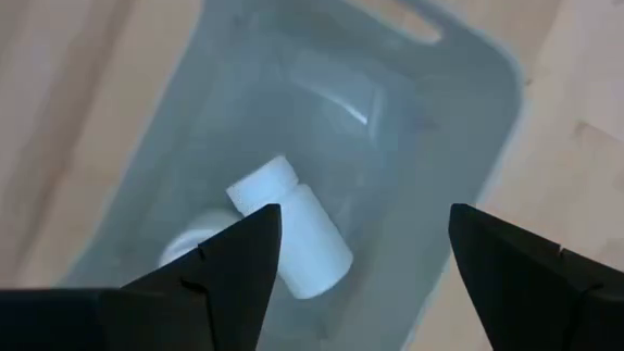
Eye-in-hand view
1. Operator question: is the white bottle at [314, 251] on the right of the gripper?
No.
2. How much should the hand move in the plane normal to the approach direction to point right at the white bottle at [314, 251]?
Left: 1.8 cm; down: 5.2 cm.
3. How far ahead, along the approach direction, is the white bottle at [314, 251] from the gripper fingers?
5.5 cm.
